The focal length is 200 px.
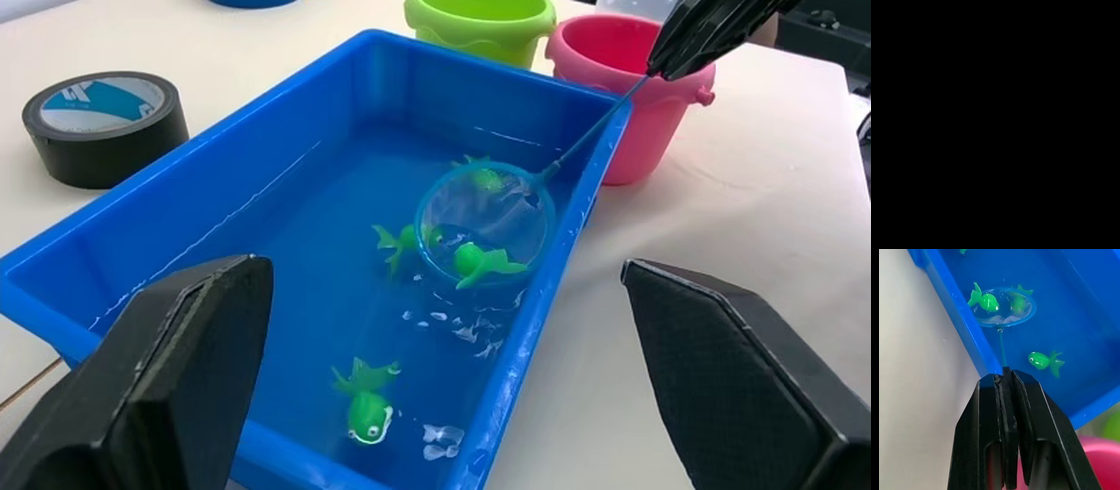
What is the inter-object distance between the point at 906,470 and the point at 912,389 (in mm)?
76

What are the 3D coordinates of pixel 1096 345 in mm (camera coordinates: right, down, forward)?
(115, -29, 237)

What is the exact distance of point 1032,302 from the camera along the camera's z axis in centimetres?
22.6

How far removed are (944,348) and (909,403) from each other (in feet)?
0.22

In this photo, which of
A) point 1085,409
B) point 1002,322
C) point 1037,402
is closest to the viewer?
point 1037,402

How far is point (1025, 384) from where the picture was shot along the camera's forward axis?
0.07 m

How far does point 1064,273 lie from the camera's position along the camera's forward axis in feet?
0.85

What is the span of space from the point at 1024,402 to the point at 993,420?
13mm

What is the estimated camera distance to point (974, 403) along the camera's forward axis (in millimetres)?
68

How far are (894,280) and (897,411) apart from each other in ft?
0.51

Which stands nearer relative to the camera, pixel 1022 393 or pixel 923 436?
pixel 1022 393

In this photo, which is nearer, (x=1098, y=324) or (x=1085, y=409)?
(x=1085, y=409)

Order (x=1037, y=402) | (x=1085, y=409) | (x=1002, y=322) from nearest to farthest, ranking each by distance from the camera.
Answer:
(x=1037, y=402) → (x=1085, y=409) → (x=1002, y=322)

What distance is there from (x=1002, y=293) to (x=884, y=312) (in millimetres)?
136

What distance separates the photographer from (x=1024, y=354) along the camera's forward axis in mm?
211

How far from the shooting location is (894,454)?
17.6 centimetres

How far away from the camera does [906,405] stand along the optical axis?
0.628 ft

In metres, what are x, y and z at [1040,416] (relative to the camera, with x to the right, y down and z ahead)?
(0.013, 0.015, 0.063)

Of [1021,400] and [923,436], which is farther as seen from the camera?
[923,436]

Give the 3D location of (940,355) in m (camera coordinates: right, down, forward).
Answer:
(-0.065, -0.015, 0.212)

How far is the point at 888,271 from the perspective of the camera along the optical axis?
9.05 inches

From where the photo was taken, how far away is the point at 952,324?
8.72 inches

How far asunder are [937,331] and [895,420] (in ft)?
0.34
